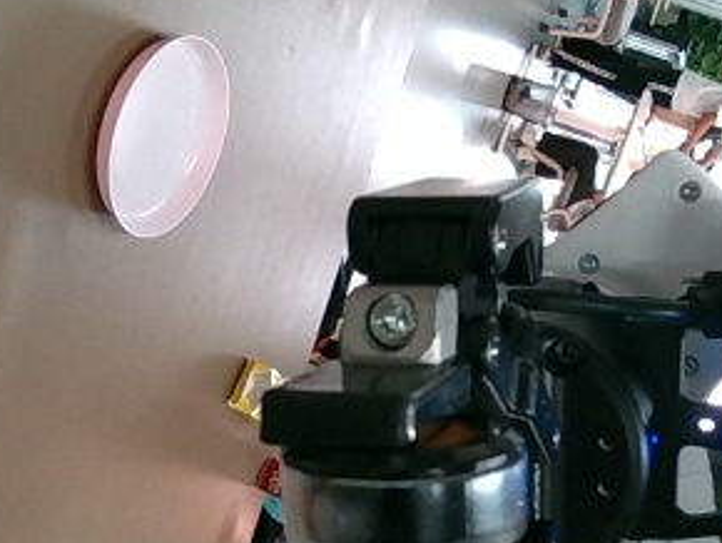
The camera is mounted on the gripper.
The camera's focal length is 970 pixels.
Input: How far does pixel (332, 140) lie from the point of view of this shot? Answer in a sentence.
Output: The z-distance from the camera to pixel (332, 140) is 1.309 m.
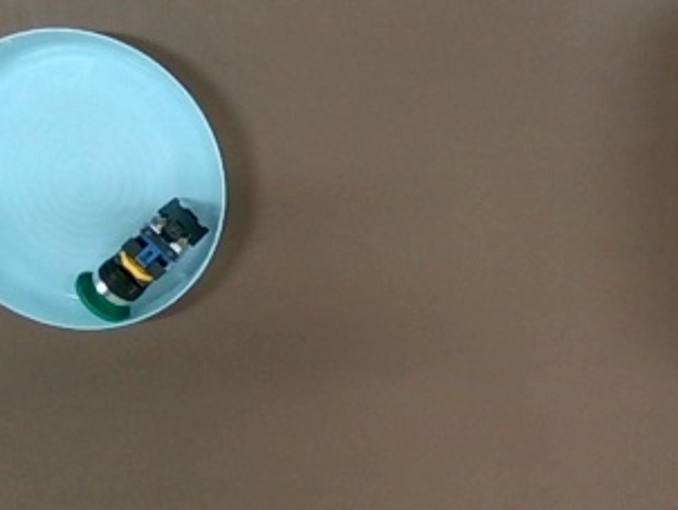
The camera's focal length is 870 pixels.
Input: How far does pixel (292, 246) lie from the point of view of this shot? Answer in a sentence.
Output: The z-distance from the camera to pixel (292, 246) is 0.566 m.
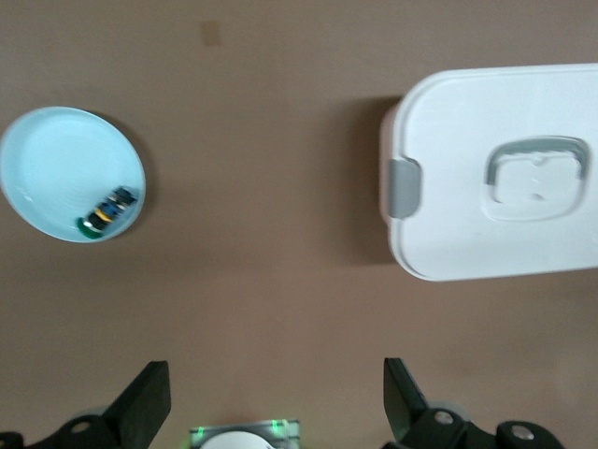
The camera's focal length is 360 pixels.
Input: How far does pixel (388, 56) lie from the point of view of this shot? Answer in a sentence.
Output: The z-distance from the camera to pixel (388, 56) is 0.499 m.
